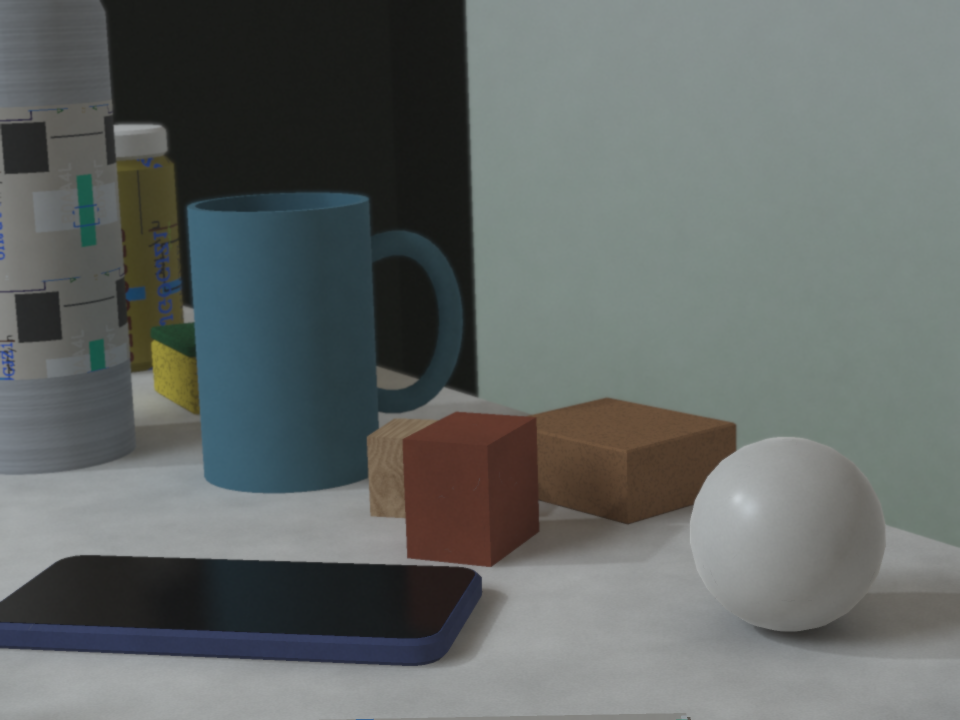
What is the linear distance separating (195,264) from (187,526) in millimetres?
107

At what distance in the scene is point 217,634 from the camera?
1.691 feet

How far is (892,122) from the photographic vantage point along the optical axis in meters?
1.02

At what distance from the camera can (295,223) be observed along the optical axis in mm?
674

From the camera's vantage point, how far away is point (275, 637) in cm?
51.2

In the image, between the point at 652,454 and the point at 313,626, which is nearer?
the point at 313,626

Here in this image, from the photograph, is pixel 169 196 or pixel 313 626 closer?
pixel 313 626

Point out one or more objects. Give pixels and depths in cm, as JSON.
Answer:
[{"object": "mug", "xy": [299, 337], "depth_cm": 68.2}, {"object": "box", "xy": [627, 458], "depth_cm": 63.1}]

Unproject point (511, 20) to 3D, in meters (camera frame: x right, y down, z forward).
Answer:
(0.024, -0.256, 1.344)

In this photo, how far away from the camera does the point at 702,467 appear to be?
658 mm

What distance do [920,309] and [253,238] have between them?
488mm

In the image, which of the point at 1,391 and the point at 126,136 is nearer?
the point at 1,391

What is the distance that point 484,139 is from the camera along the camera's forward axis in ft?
4.59

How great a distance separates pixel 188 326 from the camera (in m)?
0.88

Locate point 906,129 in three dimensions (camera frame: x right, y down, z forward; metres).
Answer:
(0.243, -0.132, 1.016)

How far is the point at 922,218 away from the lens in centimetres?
101.4

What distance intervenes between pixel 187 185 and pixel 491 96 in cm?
174.9

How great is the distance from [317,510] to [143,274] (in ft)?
0.99
